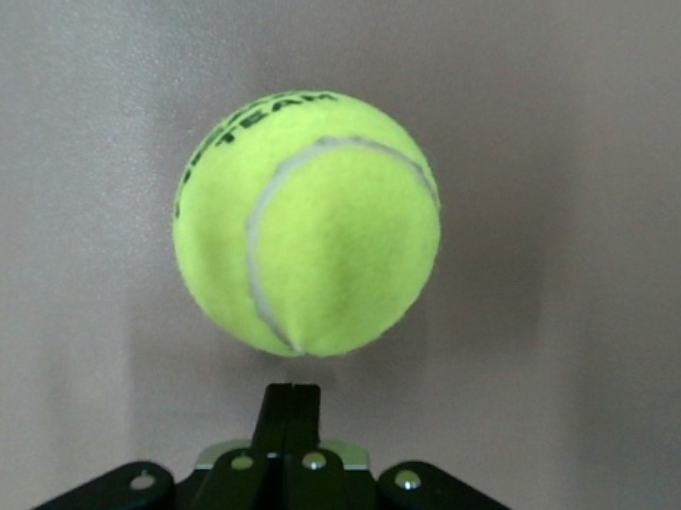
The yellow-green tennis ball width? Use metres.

0.059

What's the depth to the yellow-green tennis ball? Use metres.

0.113

